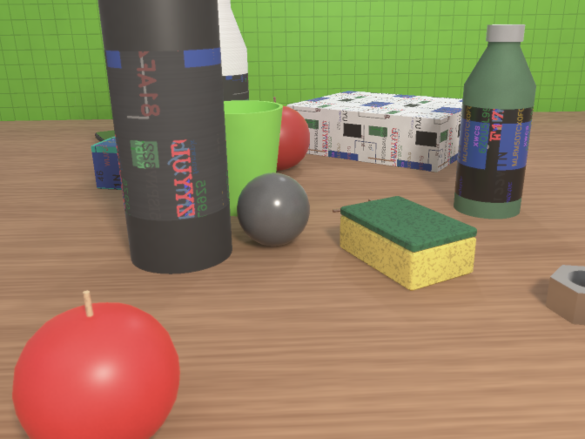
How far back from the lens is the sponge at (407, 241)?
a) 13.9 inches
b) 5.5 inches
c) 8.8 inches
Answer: a
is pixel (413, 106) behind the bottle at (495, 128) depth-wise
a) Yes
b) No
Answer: a
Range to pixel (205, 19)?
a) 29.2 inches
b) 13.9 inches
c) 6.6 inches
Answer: b
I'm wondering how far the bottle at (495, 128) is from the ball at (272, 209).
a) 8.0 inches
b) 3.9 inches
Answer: a
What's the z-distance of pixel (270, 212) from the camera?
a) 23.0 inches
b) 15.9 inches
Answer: b
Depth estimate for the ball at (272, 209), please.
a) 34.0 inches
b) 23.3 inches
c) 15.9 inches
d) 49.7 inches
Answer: c
